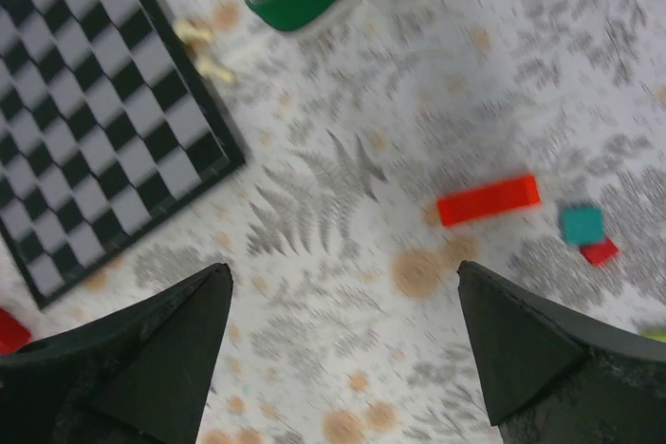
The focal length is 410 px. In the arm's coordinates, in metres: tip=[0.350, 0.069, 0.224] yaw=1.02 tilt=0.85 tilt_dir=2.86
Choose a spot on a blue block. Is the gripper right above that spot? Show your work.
Blue block: at (581, 228)
Where the gripper would land: (419, 225)
Gap right in the image ≈ 0.121 m
Gap up in the image ≈ 0.003 m
Image right, in the arm's axes = (cos(yaw), sin(yaw)) = (cos(1.02), sin(1.02)) = (0.523, 0.852)
Image up, in the arm's axes = (-sin(yaw), cos(yaw)) = (-0.852, 0.523)
Move = gap right × image right + gap up × image up = 0.121 × (0.523, 0.852) + 0.003 × (-0.852, 0.523) = (0.061, 0.105) m
Goal = tip + move = (0.350, 0.069) + (0.061, 0.105) = (0.411, 0.174) m
Distance to move = √(0.061² + 0.105²) = 0.121 m
Lined up (within 0.02 m)? 0.121 ≥ 0.02, so no
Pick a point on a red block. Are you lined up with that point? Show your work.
Red block: at (486, 201)
Where the gripper would land: (419, 225)
Gap right in the image ≈ 0.055 m
Gap up in the image ≈ 0.022 m
Image right, in the arm's axes = (cos(yaw), sin(yaw)) = (cos(1.02), sin(1.02)) = (0.523, 0.852)
Image up, in the arm's axes = (-sin(yaw), cos(yaw)) = (-0.852, 0.523)
Move = gap right × image right + gap up × image up = 0.055 × (0.523, 0.852) + 0.022 × (-0.852, 0.523) = (0.010, 0.058) m
Goal = tip + move = (0.350, 0.069) + (0.010, 0.058) = (0.360, 0.127) m
Distance to move = √(0.010² + 0.058²) = 0.059 m
Lined up (within 0.02 m)? 0.059 ≥ 0.02, so no
